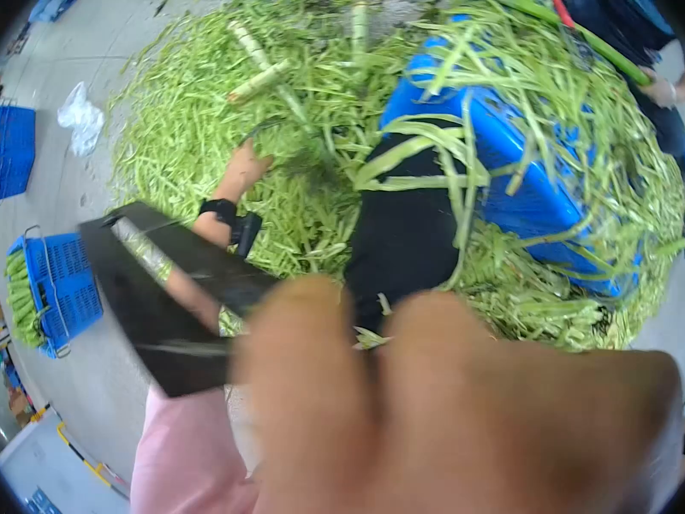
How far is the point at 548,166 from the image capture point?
0.788 feet

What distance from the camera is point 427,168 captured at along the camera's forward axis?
23.1 centimetres

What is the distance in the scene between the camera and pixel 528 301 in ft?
1.526

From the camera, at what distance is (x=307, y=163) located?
0.574 m

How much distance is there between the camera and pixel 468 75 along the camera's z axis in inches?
8.87

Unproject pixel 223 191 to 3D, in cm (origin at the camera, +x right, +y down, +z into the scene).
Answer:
(-16.5, -9.1, 33.1)

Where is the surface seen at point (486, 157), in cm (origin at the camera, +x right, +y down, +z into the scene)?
(18.9, -13.1, 29.1)

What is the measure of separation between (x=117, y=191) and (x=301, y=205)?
0.734 meters

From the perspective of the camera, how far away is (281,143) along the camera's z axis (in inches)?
23.57

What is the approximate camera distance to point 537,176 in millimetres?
260

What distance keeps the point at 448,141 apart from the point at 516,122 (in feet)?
0.415

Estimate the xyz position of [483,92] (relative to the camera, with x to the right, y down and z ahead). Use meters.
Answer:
(0.167, -0.198, 0.235)

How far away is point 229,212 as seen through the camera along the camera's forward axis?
32.4 centimetres

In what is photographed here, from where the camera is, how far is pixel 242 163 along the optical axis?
1.217ft
